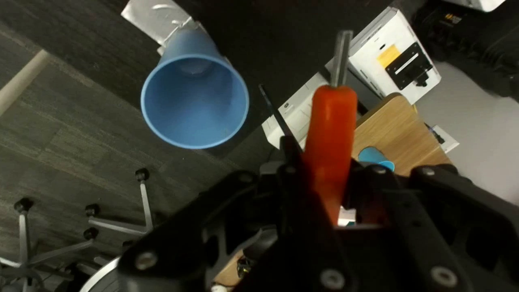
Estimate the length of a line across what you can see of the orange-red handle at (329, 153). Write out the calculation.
Actual size ≈ 2.2 cm
Opposite edges: (305, 149), (350, 157)
Apparent size = √((350 - 305)² + (157 - 149)²) = 46 px
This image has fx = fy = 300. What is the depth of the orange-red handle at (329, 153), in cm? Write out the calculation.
Distance from the camera = focal length × actual size / apparent size = 300 × 2.2 / 46 = 14.3 cm
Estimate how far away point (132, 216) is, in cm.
182.0
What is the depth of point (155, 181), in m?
1.689
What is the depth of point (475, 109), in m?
1.219
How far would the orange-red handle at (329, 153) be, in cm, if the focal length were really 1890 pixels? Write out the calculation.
Distance from the camera = focal length × actual size / apparent size = 1890 × 2.2 / 46 = 90.4 cm
